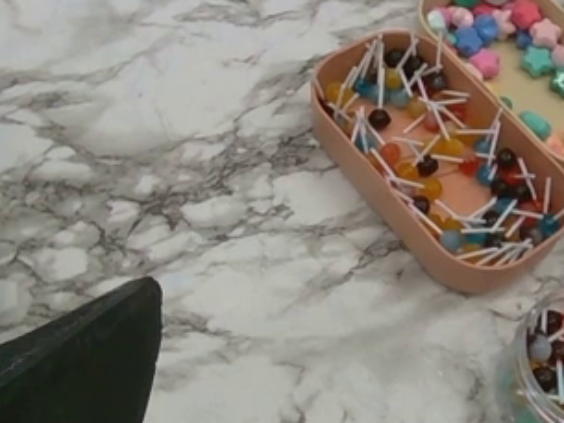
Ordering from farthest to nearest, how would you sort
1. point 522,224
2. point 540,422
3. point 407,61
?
point 407,61 → point 522,224 → point 540,422

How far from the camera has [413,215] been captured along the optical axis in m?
0.419

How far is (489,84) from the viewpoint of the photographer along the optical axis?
516 millimetres

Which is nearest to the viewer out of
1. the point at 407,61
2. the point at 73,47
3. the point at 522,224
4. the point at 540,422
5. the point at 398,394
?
the point at 540,422

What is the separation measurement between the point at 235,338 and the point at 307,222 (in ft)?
0.289

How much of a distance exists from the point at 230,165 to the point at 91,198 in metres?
0.088

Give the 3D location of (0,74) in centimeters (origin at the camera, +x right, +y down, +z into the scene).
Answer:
(-19.0, -9.4, 53.5)

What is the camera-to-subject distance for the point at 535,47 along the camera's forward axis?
514 millimetres

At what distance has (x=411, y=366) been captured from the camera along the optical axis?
0.416m

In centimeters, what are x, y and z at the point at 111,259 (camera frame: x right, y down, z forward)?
(-10.0, 2.9, 45.9)

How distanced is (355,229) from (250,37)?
180 mm

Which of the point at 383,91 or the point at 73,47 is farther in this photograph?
the point at 73,47

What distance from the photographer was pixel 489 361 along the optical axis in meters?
0.416

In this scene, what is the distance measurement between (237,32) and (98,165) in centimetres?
14.6

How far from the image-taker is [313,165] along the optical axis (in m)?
0.490

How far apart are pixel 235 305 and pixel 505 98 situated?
23.2 cm

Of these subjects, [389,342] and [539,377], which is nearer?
[539,377]

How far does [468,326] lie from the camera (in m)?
0.427

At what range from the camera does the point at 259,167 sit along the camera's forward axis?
491 mm

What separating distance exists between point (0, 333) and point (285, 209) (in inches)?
6.96

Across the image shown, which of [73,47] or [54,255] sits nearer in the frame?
[54,255]

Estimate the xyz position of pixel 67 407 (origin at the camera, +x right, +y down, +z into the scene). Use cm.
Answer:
(-3.1, 2.9, 11.5)

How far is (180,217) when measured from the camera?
47.3 cm
